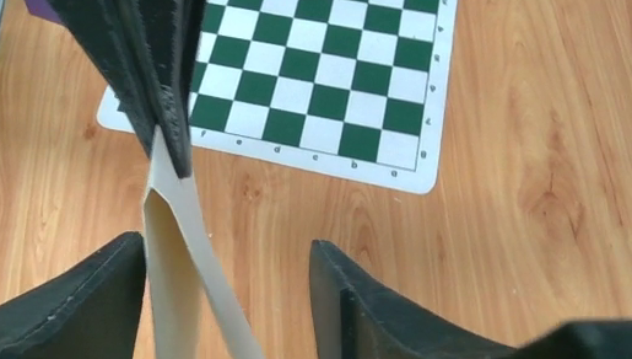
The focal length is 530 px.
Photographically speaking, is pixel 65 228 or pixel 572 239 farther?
pixel 572 239

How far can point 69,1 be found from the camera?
14.1 cm

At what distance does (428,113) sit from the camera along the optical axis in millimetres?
537

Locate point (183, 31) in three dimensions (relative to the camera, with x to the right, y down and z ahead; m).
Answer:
(-0.042, -0.047, 0.163)

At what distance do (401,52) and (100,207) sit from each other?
0.341 m

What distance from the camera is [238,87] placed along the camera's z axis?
1.739 ft

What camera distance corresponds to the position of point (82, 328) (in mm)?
97

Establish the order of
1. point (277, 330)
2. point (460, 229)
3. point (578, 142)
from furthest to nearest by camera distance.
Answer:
point (578, 142) > point (460, 229) > point (277, 330)

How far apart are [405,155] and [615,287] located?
0.210 metres

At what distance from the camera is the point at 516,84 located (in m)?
0.559

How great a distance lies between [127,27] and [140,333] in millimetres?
346

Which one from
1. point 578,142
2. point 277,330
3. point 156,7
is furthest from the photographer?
point 578,142

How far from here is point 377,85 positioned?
1.785 feet

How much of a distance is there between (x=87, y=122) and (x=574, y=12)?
523 millimetres

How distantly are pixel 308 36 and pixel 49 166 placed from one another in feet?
0.967

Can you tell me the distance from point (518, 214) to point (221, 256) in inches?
10.73

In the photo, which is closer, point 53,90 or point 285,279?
point 285,279

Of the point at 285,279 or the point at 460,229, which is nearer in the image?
the point at 285,279

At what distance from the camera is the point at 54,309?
8.9 centimetres

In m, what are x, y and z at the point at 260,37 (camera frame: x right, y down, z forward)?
(-0.059, -0.149, 0.555)

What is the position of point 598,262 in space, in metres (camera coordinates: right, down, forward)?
(0.245, 0.073, 0.495)

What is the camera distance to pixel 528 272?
48.6 cm

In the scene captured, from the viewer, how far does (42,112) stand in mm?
502
